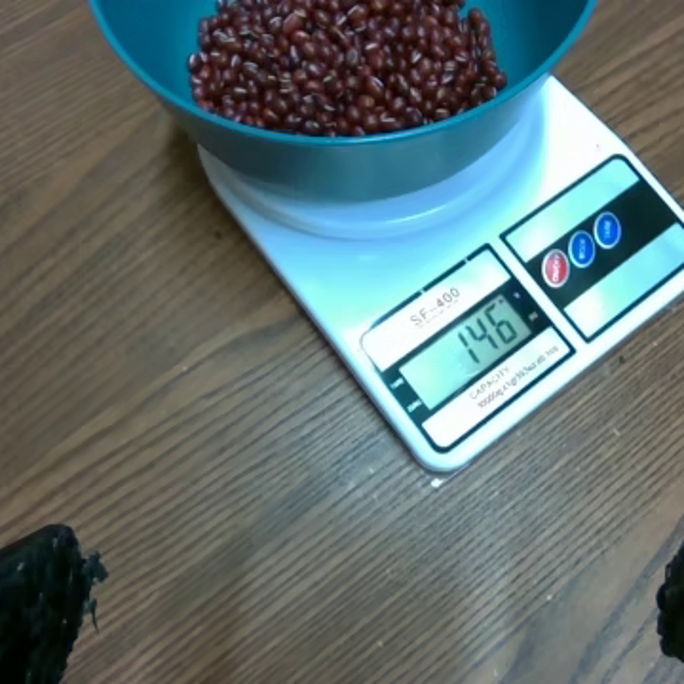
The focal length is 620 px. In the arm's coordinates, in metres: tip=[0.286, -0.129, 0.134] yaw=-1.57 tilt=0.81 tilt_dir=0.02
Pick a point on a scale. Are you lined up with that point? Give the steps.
Scale: pixel (472, 284)
Spot straight below the gripper: (391, 568)
Gap right in the image ~ 0.031 m
Gap up in the image ~ 0.106 m
Image right, in the arm's axes = (cos(yaw), sin(yaw)) = (cos(-1.57), sin(-1.57)) = (0.001, -1.000)
Image up, in the arm's axes = (-sin(yaw), cos(yaw)) = (1.000, 0.001)
Move = gap right * image right + gap up * image up = 0.031 * (0.001, -1.000) + 0.106 * (1.000, 0.001) = (0.106, -0.031) m
Goal = tip + move = (0.286, -0.129) + (0.106, -0.031) = (0.392, -0.160) m
Distance to move = sqrt(0.106**2 + (-0.031)**2) = 0.110 m
Lined up (within 0.02 m)? 0.110 >= 0.02, so no
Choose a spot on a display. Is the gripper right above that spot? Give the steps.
Display: pixel (489, 333)
Spot straight below the gripper: (391, 568)
Gap right in the image ~ 0.037 m
Gap up in the image ~ 0.086 m
Image right, in the arm's axes = (cos(yaw), sin(yaw)) = (cos(-1.57), sin(-1.57)) = (0.001, -1.000)
Image up, in the arm's axes = (-sin(yaw), cos(yaw)) = (1.000, 0.001)
Move = gap right * image right + gap up * image up = 0.037 * (0.001, -1.000) + 0.086 * (1.000, 0.001) = (0.086, -0.037) m
Goal = tip + move = (0.286, -0.129) + (0.086, -0.037) = (0.372, -0.166) m
Distance to move = sqrt(0.086**2 + (-0.037)**2) = 0.094 m
Lined up (within 0.02 m)? 0.094 >= 0.02, so no
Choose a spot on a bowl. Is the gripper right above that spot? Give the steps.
Bowl: pixel (341, 170)
Spot straight below the gripper: (391, 568)
Gap right in the image ~ -0.016 m
Gap up in the image ~ 0.113 m
Image right, in the arm's axes = (cos(yaw), sin(yaw)) = (cos(-1.57), sin(-1.57)) = (0.001, -1.000)
Image up, in the arm's axes = (-sin(yaw), cos(yaw)) = (1.000, 0.001)
Move = gap right * image right + gap up * image up = -0.016 * (0.001, -1.000) + 0.113 * (1.000, 0.001) = (0.113, 0.016) m
Goal = tip + move = (0.286, -0.129) + (0.113, 0.016) = (0.399, -0.113) m
Distance to move = sqrt(0.113**2 + 0.016**2) = 0.114 m
Lined up (within 0.02 m)? 0.114 >= 0.02, so no
